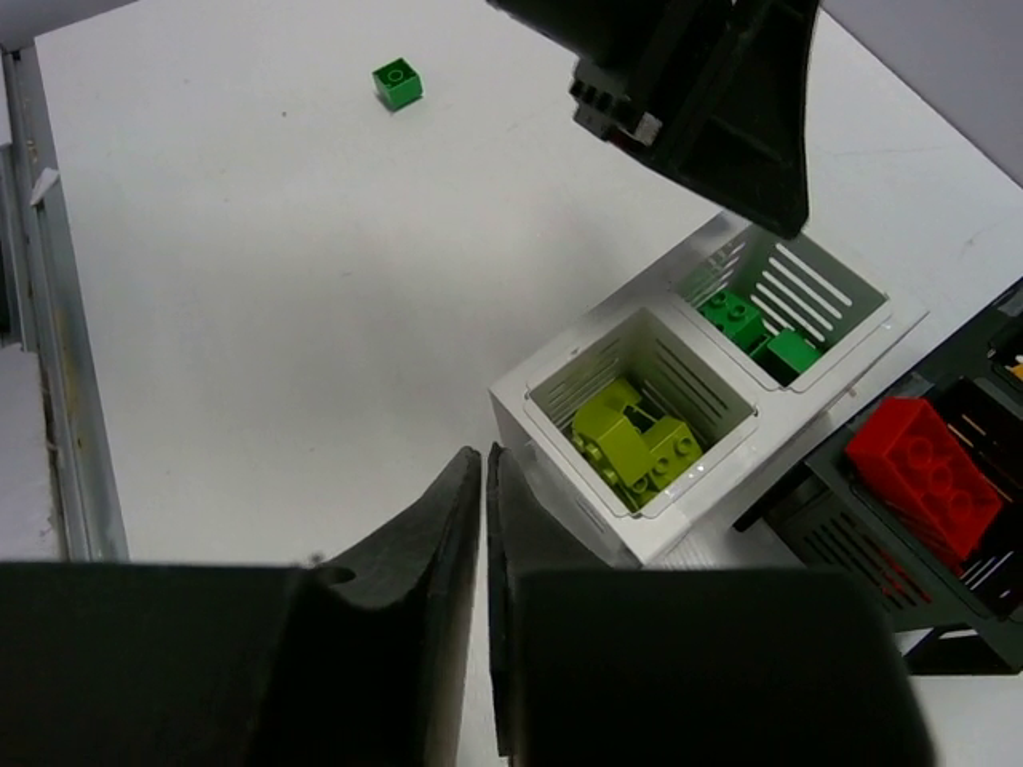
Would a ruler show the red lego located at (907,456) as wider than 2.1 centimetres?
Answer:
Yes.
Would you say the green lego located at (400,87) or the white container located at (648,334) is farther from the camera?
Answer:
The green lego, I'd say.
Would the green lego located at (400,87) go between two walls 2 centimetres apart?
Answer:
No.
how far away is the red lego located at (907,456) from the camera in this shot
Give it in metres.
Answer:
It's 0.246 metres away.
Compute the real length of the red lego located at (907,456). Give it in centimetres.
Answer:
Around 6.8 centimetres long.
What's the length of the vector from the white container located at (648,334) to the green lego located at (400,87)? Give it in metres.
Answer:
approx 0.367 metres
